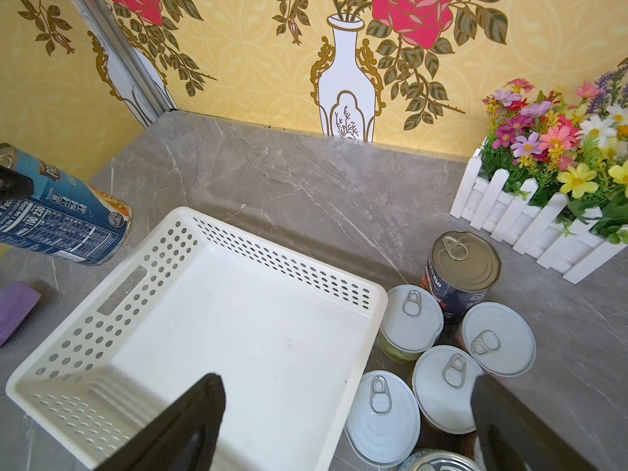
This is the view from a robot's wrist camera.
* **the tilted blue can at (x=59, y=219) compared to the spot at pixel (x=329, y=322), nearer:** the tilted blue can at (x=59, y=219)
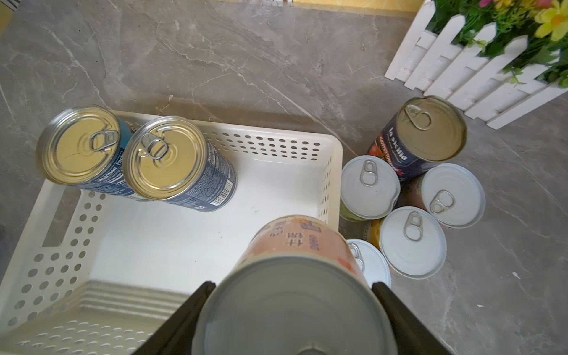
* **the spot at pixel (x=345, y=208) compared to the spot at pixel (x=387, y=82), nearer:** the spot at pixel (x=345, y=208)
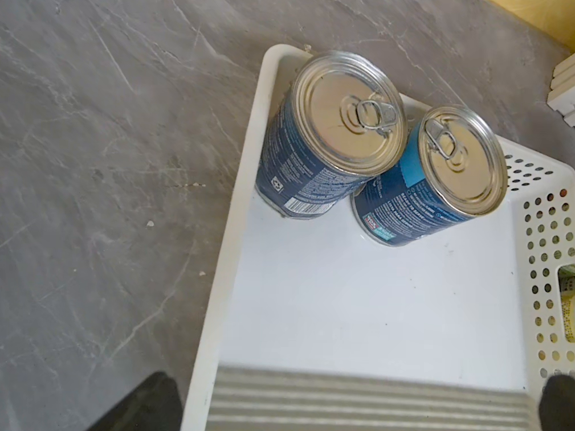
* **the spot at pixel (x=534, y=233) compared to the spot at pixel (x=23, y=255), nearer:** the spot at pixel (x=23, y=255)
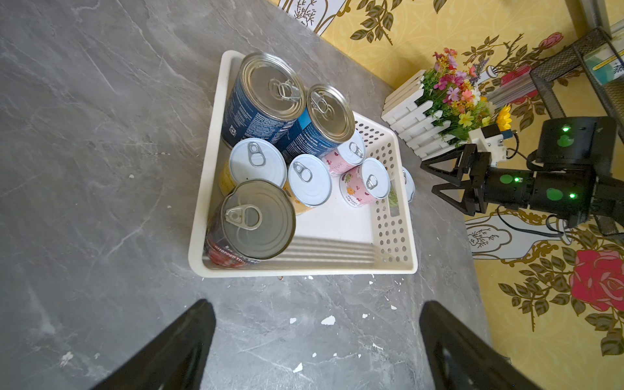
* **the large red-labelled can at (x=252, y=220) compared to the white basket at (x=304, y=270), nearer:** the large red-labelled can
